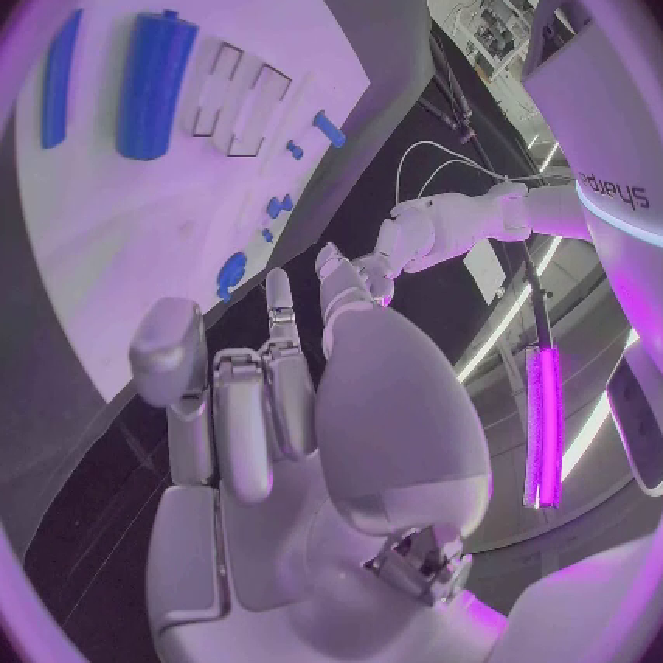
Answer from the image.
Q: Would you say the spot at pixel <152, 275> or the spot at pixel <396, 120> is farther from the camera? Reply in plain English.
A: Of the spot at pixel <152, 275> and the spot at pixel <396, 120>, the one sitting further away is the spot at pixel <396, 120>.
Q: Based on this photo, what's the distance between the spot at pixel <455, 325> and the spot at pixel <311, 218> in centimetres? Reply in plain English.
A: The distance of the spot at pixel <455, 325> from the spot at pixel <311, 218> is about 94.9 centimeters.
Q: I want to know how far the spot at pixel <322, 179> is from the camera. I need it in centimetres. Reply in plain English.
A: From where the picture was taken, the spot at pixel <322, 179> is about 39.9 centimeters away.
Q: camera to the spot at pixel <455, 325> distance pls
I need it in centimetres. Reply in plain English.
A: The spot at pixel <455, 325> lies at roughly 106.2 centimeters from the camera.
